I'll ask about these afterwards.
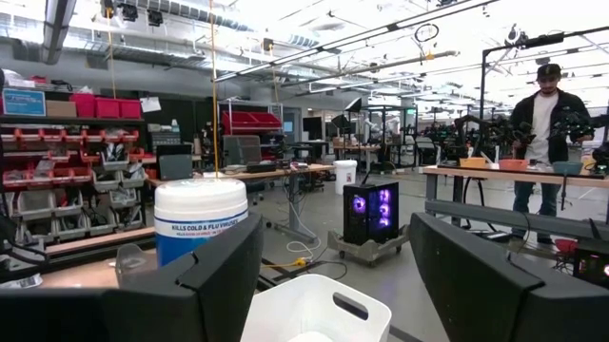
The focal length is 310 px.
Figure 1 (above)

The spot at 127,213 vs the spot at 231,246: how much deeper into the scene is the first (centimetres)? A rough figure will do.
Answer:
221 centimeters
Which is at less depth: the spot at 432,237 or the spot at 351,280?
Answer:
the spot at 432,237
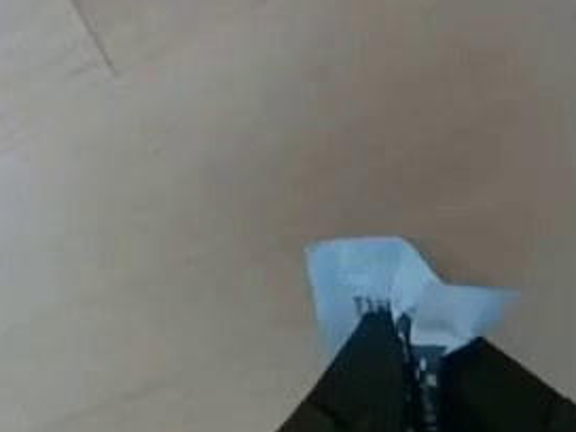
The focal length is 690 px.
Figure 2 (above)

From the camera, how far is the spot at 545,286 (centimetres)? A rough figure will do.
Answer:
10 centimeters
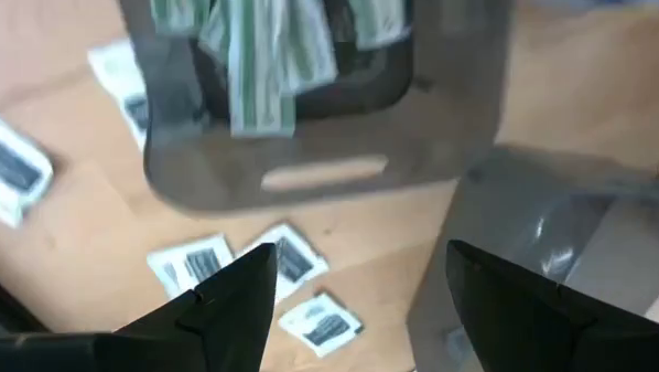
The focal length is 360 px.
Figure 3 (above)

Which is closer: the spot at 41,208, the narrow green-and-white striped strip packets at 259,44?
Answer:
the narrow green-and-white striped strip packets at 259,44
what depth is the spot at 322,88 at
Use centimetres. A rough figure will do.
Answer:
20 centimeters
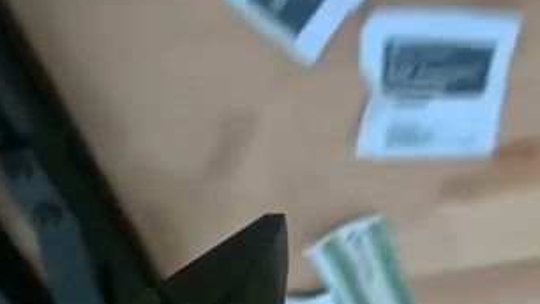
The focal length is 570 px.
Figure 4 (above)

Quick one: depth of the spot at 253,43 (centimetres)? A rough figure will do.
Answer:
19 centimeters
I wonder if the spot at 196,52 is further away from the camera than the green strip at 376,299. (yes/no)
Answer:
no
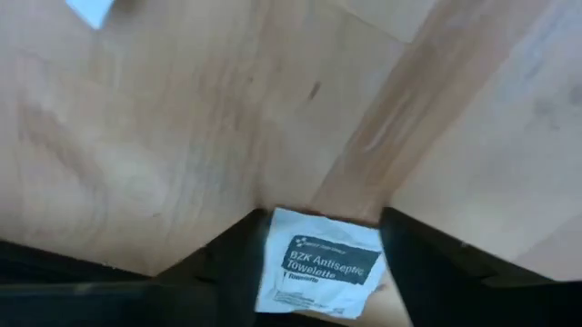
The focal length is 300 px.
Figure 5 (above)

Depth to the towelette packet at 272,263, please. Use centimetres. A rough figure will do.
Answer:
11 centimeters
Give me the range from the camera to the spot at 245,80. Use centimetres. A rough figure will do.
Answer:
7 centimeters
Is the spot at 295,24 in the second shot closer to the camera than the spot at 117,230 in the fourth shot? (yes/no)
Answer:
yes
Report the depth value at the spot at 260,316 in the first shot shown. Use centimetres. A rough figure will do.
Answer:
36 centimeters
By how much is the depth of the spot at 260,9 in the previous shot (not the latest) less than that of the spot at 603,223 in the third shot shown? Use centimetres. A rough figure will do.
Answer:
9 centimeters
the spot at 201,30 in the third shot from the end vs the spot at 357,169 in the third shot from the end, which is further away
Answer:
the spot at 357,169 in the third shot from the end
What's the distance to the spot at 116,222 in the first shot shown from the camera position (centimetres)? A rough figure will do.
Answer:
216 centimeters
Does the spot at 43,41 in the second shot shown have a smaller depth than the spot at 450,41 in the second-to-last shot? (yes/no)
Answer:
yes
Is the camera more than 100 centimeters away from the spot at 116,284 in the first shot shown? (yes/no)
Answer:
no
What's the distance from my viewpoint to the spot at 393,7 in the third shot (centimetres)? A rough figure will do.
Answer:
18 centimeters
